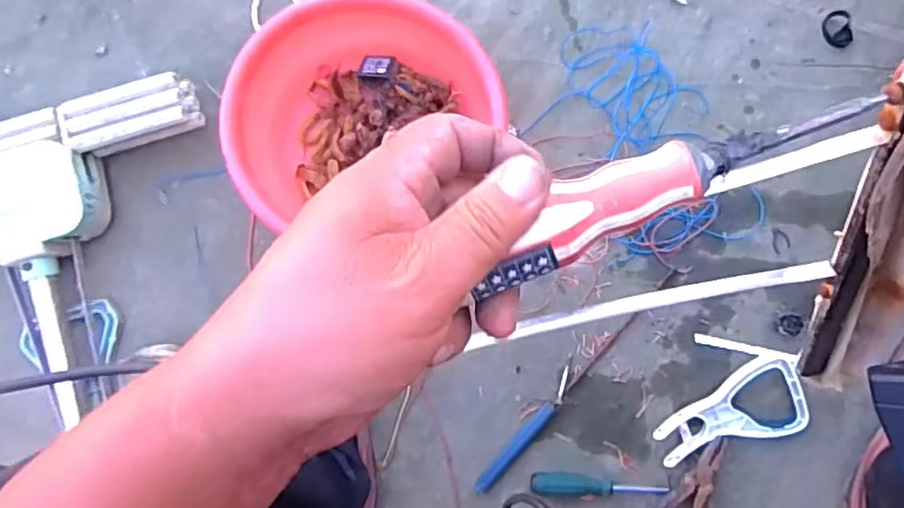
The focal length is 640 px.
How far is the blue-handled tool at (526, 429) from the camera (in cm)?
69.3
